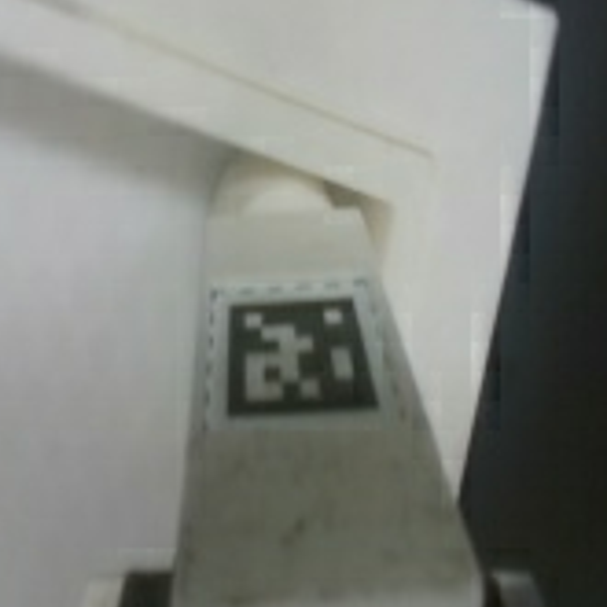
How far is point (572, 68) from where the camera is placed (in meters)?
0.151

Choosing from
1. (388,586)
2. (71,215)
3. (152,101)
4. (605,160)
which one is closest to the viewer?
(388,586)

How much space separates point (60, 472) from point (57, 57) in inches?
2.72

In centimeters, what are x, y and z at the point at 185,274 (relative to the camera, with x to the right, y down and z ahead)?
(-2.9, -0.4, 14.3)

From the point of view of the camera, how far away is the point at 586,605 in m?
0.187

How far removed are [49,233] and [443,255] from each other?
0.091 metres

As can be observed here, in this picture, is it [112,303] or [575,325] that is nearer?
[112,303]

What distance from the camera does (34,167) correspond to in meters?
0.132

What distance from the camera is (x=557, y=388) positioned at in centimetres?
16.9

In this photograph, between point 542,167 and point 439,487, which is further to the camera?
point 542,167

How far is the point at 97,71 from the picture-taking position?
106mm

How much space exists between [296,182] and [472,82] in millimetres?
37

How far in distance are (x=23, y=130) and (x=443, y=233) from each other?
0.310 ft

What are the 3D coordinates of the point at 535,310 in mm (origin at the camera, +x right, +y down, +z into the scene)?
(63, 1, 163)

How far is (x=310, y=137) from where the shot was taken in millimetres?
115

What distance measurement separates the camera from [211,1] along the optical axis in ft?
0.350

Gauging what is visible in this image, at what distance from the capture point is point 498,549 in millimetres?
177

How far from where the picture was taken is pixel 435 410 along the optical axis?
0.131 meters

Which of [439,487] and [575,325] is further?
[575,325]

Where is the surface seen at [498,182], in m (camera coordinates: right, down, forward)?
(0.040, -0.014, 0.122)

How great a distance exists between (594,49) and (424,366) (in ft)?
0.222

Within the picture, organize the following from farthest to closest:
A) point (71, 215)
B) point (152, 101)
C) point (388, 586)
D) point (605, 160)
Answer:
point (605, 160) → point (71, 215) → point (152, 101) → point (388, 586)

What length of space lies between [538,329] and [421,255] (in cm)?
5.9
